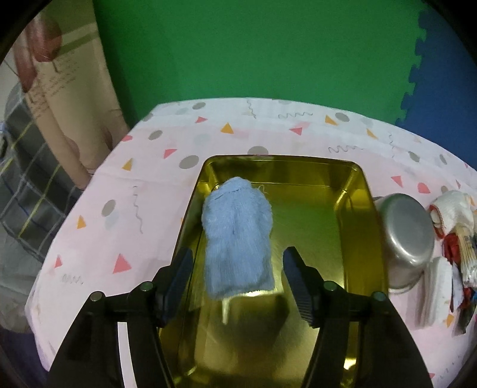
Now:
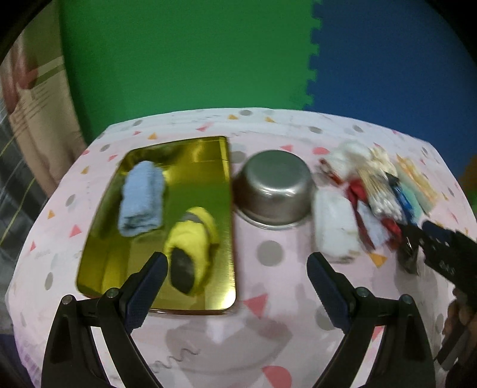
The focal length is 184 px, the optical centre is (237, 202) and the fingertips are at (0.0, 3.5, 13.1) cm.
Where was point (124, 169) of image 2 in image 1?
[201, 184]
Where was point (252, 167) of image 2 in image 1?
[393, 220]
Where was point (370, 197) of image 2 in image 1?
[463, 263]
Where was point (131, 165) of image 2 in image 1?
[211, 180]
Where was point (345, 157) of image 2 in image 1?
[455, 214]
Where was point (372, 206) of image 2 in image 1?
[463, 273]
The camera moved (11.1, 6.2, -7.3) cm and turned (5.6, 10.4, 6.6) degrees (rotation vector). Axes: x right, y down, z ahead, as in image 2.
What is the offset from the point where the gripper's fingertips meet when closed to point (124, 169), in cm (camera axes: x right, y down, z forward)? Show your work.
Same point in image 1: (201, 184)
Lens distortion: too large to triangulate
Estimated depth ≈ 25.2 cm
Right of the camera ≈ -18.1 cm
Down from the camera ≈ -5.3 cm
Offset = (right, down, depth) - fingertips = (-18.1, -5.3, 25.2) - (0.0, 3.5, 13.1) = (-18.1, -8.8, 12.1) cm
Between the fingers? no
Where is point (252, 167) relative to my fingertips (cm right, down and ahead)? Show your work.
Same point in image 1: (393, 220)
Lens distortion: too large to triangulate
Estimated depth ≈ 23.0 cm
Right of the camera = (x - centre x) × depth / focal length = (252 - 237) × 23.0 / 184 = 1.9 cm
Down from the camera = (y - centre y) × depth / focal length = (167 - 202) × 23.0 / 184 = -4.4 cm
Offset = (right, down, depth) - fingertips = (1.9, -4.4, 23.0) - (0.0, 3.5, 13.1) = (1.9, -7.9, 9.9) cm
Between the fingers? no
